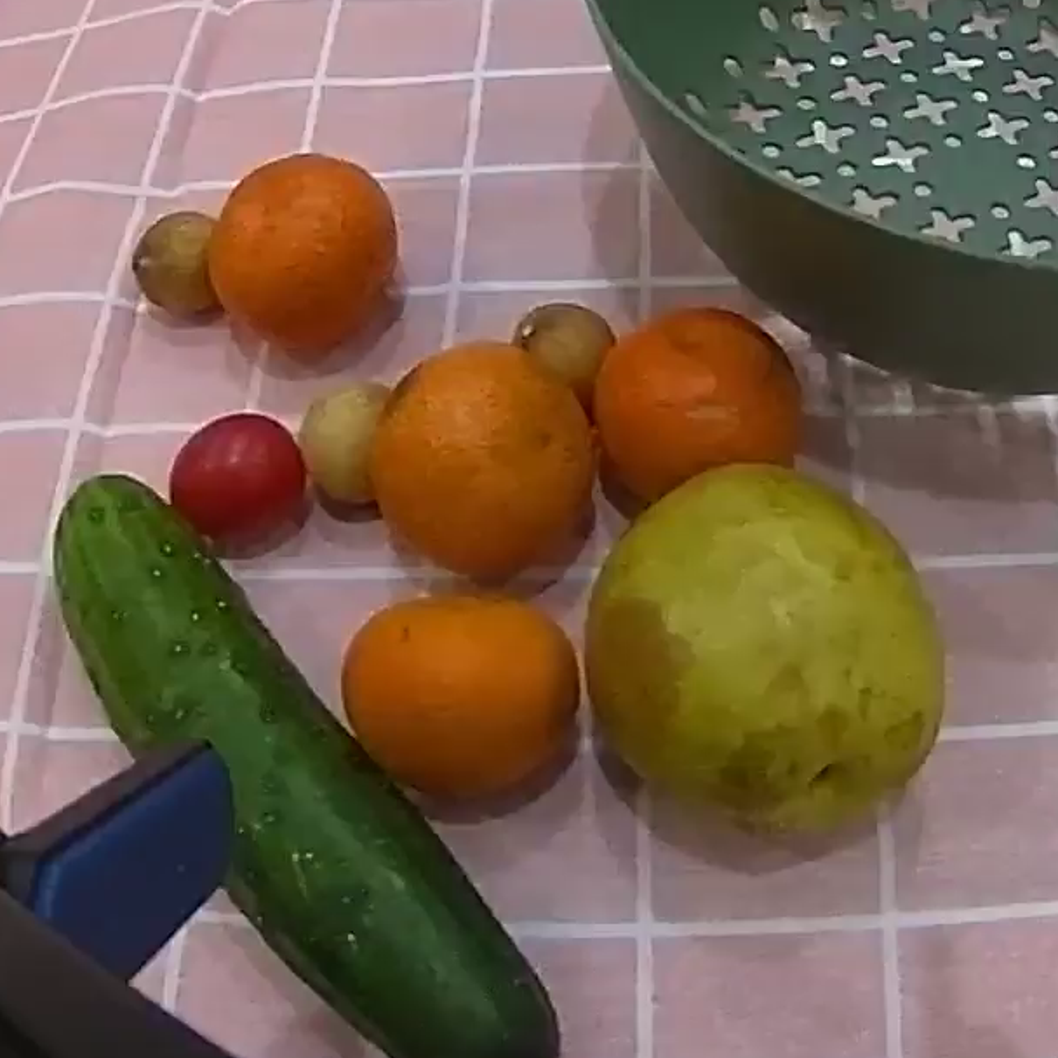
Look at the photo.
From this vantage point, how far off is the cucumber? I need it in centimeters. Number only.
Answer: 21.2
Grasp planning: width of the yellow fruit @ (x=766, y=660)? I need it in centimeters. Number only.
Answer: 6.3
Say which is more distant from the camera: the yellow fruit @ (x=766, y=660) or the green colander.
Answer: green colander
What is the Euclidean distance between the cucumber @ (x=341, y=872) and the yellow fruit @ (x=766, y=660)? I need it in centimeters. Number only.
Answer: 8.3
